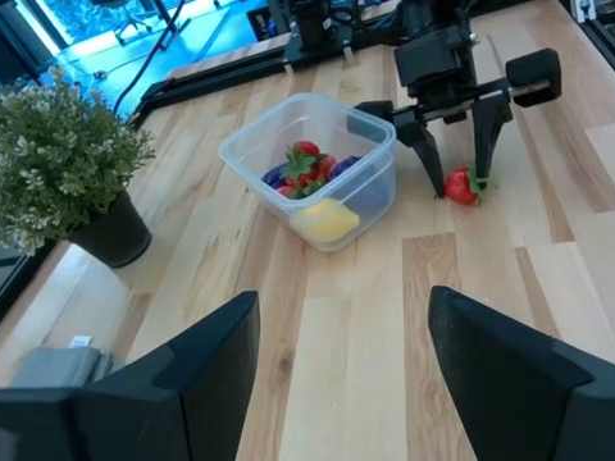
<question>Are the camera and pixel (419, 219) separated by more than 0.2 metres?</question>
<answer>yes</answer>
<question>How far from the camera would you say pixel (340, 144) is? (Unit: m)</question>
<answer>0.460</answer>
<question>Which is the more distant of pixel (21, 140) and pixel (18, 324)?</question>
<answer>pixel (18, 324)</answer>
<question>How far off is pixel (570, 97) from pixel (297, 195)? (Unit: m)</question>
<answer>0.306</answer>
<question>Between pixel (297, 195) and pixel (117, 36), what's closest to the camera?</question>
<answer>pixel (297, 195)</answer>
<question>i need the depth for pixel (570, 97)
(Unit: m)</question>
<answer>0.438</answer>
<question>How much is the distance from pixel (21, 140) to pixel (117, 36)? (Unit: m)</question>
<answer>4.292</answer>
